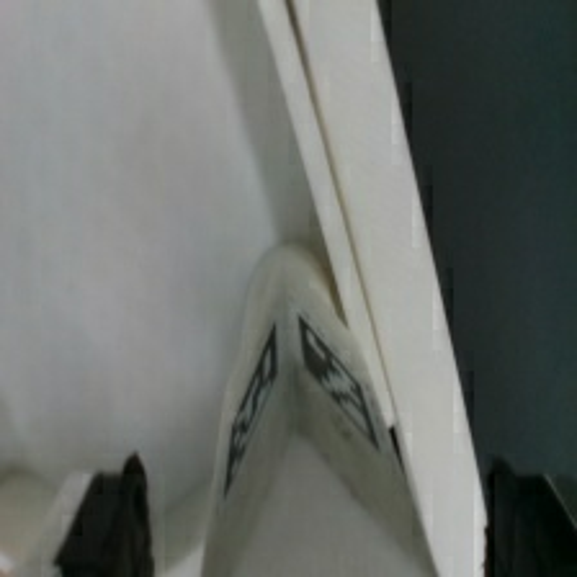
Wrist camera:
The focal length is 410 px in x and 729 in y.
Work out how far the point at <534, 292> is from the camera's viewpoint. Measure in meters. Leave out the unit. 0.161
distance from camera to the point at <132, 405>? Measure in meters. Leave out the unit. 0.157
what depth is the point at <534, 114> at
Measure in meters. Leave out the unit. 0.150
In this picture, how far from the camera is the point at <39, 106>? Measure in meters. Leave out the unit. 0.138
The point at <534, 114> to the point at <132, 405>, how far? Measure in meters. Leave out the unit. 0.163
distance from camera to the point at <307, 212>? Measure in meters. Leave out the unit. 0.150
